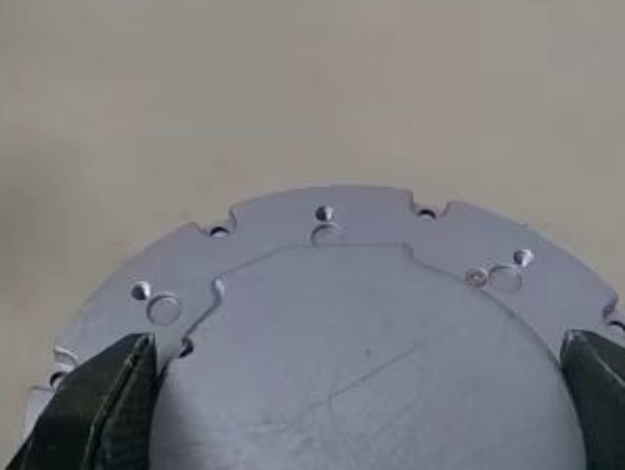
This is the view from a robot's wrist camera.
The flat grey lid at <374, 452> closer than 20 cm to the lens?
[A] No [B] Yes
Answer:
[B]
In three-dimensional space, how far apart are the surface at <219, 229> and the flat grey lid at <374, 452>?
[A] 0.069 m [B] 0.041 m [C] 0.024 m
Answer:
[B]
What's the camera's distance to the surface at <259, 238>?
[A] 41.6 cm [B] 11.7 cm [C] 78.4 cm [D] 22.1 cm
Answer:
[B]
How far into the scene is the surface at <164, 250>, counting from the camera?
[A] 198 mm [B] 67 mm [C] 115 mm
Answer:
[C]
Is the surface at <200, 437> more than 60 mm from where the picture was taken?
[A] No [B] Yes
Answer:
[B]
